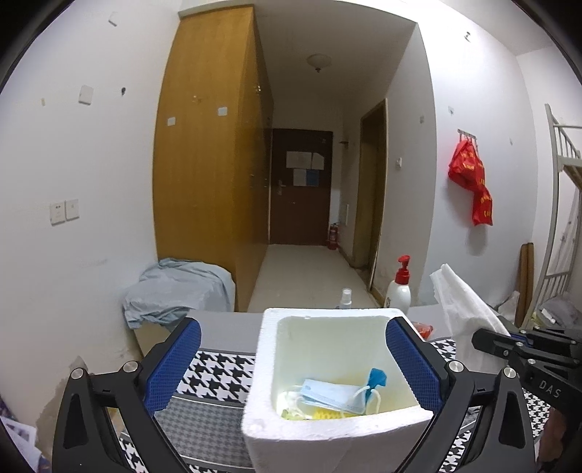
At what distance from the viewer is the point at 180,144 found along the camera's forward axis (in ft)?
3.841

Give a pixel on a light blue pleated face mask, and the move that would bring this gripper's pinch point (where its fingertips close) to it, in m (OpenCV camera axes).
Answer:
(333, 397), offset (0.055, 0.158, 0.122)

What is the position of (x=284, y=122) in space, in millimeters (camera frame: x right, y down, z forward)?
(-146, -2242, 3375)

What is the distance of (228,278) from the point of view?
135.9cm

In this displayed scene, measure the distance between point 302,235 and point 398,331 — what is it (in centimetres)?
387.7

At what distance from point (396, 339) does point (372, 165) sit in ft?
9.421

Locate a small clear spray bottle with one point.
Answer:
[346,298]

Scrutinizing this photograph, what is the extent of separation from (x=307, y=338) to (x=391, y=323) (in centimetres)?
18.0

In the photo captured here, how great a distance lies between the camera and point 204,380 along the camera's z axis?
0.319 metres

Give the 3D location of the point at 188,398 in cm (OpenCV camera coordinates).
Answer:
(-16.6, 23.2, 27.4)

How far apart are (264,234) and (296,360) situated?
9.951 ft

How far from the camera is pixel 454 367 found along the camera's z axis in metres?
0.061

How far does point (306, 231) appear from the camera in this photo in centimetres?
393.7

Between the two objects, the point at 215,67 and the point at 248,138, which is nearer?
the point at 215,67

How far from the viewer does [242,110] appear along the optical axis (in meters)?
1.238

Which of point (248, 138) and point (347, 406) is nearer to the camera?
point (347, 406)

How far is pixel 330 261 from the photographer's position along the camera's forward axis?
3.223m

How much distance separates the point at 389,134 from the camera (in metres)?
1.765

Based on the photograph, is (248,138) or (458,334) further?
(248,138)
